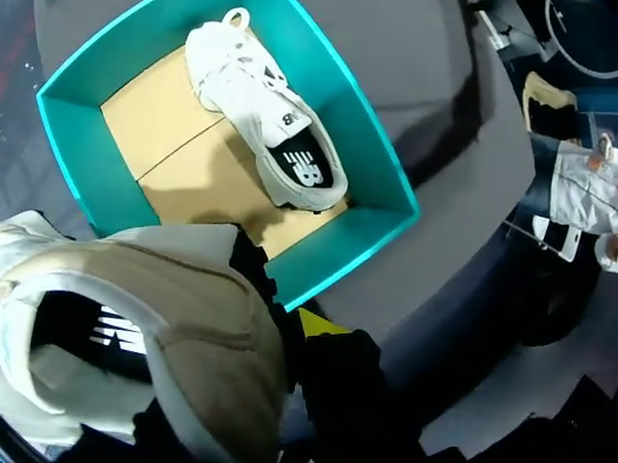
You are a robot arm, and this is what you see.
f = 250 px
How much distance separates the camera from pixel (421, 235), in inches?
Roughly 17.4 inches.
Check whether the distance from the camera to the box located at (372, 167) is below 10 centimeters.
No.
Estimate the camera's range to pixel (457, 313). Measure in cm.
About 168.8 centimeters.
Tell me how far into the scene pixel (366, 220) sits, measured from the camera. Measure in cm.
Approximately 31.7 centimeters.
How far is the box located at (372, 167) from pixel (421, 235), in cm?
It's about 22.8 centimeters.
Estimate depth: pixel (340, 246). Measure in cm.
Around 29.6 centimeters.
